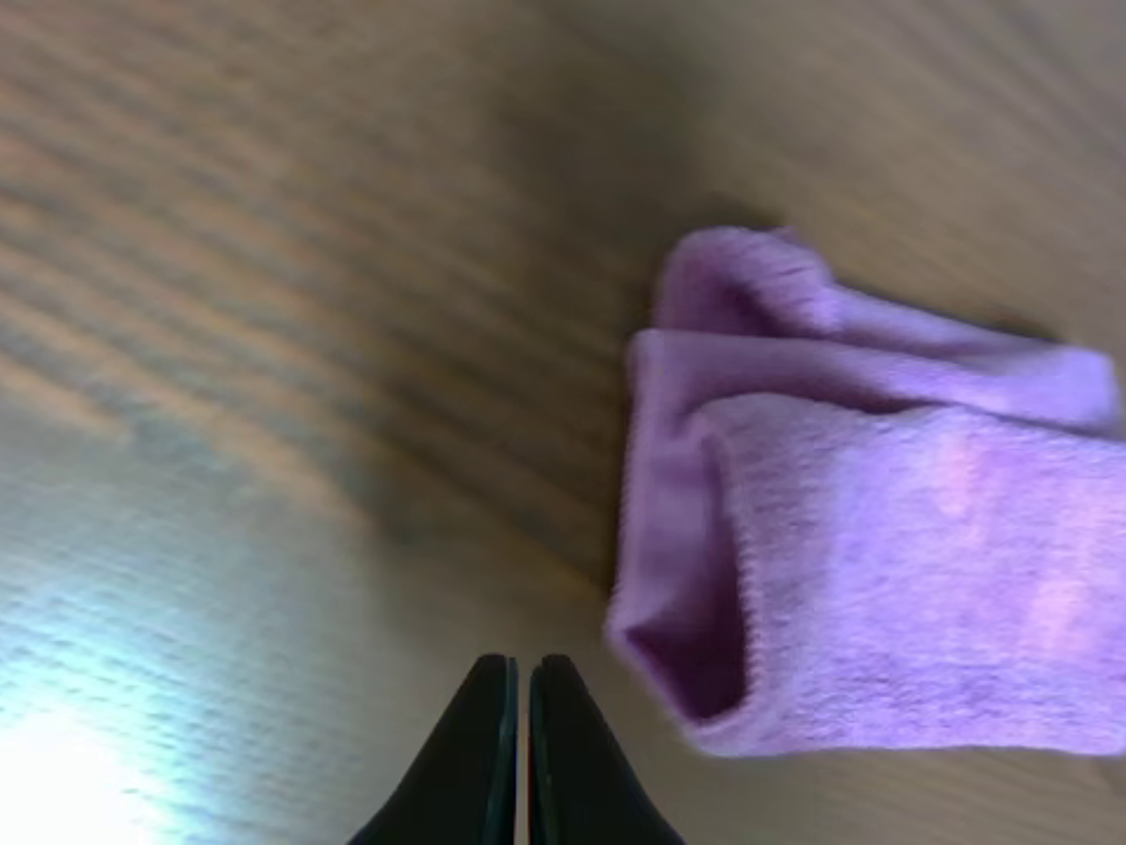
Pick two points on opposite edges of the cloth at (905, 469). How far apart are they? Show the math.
Actual size ≈ 12.0 cm
Edge pixels: (881, 747), (919, 310)
Apparent size = √((919 − 881)² + (747 − 310)²) = 439 px
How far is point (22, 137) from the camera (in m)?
0.168
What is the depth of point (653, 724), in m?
0.203
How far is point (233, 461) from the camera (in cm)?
17.7
